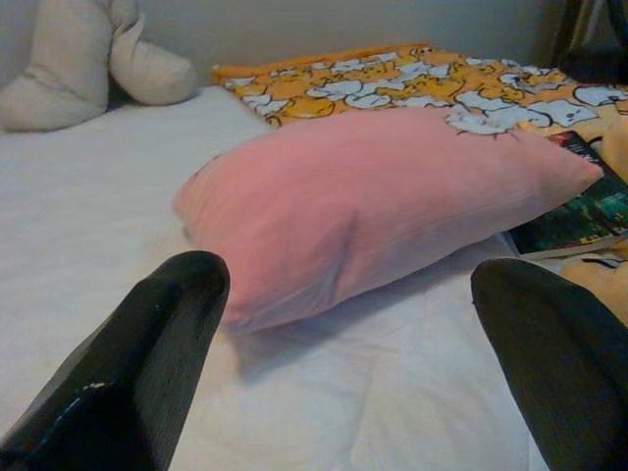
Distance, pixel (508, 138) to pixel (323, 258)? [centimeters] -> 24.0 centimeters.
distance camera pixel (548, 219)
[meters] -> 0.465 meters.
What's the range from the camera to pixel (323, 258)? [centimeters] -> 31.2 centimeters.
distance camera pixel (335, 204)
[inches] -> 12.6 inches.
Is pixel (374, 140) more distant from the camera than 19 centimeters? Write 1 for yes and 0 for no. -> 1
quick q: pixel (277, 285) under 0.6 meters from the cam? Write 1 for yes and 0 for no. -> 1
